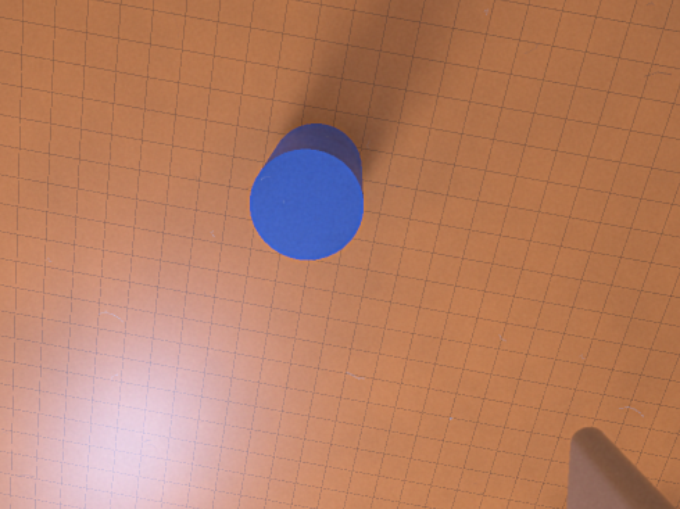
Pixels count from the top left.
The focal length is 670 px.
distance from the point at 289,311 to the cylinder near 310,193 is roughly 4.0 in
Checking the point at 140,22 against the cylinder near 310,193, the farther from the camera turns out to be the point at 140,22.
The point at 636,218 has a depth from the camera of 12.1 in.
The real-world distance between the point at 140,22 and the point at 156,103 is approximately 1.3 in.
